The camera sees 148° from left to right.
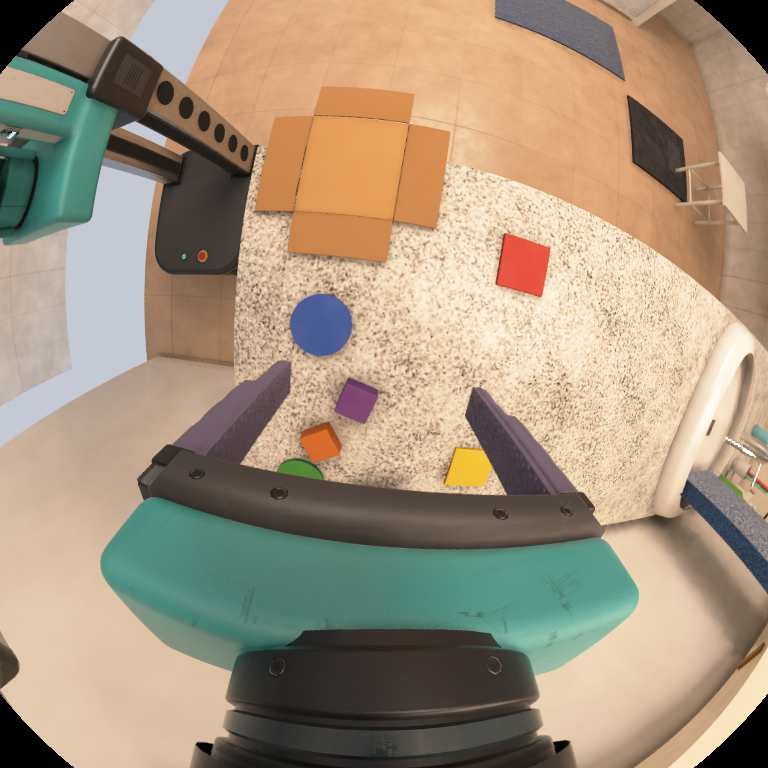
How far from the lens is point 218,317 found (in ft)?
4.260

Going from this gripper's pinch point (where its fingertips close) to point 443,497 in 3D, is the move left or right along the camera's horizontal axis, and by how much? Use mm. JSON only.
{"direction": "right", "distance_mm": 18}

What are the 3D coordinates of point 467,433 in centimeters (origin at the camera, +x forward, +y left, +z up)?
(48.1, -14.0, -8.3)

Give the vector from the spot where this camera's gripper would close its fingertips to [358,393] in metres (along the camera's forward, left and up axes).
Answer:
(0.213, 0.034, -0.009)

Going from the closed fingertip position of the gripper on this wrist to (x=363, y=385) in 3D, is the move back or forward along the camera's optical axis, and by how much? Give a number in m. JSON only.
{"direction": "forward", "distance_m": 0.230}

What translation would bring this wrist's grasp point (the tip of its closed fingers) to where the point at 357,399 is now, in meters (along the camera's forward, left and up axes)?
(0.217, 0.036, -0.018)

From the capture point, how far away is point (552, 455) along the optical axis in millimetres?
504

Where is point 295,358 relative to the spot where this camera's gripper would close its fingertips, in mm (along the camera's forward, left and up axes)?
(225, 131, 42)

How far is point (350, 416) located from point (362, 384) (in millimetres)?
51

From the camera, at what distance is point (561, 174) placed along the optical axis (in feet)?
3.444

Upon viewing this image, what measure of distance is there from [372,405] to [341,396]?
0.046 meters

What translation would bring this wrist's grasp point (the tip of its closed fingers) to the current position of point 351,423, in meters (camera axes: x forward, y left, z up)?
(0.264, 0.050, -0.059)

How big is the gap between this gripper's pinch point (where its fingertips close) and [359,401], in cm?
22.1

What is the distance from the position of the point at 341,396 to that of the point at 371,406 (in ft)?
0.150

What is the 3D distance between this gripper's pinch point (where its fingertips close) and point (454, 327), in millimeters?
251

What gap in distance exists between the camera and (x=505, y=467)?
0.454 feet

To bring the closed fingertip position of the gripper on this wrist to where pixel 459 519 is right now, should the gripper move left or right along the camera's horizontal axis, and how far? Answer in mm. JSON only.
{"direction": "right", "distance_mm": 21}

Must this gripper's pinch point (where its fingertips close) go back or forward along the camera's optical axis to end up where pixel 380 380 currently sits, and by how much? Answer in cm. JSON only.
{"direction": "forward", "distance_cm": 23.9}

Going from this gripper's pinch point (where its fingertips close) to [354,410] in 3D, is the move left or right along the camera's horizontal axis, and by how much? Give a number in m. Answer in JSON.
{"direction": "left", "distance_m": 0.041}

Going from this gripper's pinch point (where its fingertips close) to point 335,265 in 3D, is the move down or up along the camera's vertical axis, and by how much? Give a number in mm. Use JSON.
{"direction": "up", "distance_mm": 169}
